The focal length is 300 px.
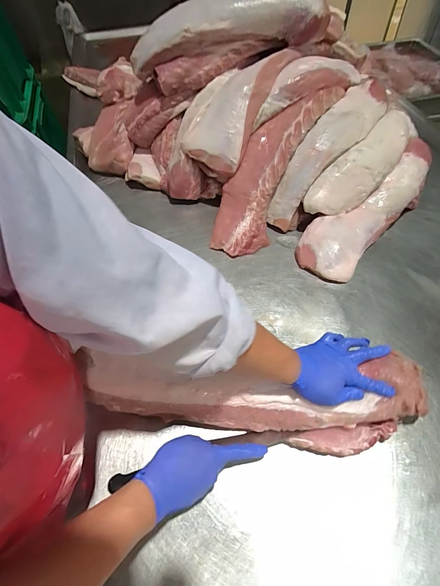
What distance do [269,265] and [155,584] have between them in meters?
0.578

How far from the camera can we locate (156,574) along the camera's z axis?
403mm

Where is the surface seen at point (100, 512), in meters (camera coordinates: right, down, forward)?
(-0.126, 0.234, 0.326)

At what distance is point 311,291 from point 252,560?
1.532 ft

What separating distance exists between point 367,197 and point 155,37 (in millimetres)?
615

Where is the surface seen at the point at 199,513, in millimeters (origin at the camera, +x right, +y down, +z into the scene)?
(-28, 321, 440)

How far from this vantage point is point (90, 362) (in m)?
0.509

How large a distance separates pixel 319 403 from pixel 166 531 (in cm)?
28.1

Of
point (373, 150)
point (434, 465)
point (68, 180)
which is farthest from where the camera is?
point (373, 150)

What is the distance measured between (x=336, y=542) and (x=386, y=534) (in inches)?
2.75

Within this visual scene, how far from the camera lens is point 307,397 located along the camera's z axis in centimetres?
44.8

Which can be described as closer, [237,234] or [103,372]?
[103,372]

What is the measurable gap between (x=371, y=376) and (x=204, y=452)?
28.4 centimetres

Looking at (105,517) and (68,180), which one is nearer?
(68,180)

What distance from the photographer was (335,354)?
478 millimetres

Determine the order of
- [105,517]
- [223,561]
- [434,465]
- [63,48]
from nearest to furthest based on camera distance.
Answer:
[105,517], [223,561], [434,465], [63,48]

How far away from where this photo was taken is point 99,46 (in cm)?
136.5

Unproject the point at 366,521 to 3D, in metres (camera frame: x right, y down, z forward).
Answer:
(0.214, 0.333, 0.427)

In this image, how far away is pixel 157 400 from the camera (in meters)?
0.477

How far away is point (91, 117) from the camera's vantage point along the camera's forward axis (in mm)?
1176

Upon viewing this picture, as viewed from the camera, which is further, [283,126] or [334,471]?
[283,126]

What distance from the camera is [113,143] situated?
85.6 cm

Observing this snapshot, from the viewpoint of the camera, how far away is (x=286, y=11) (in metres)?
0.699
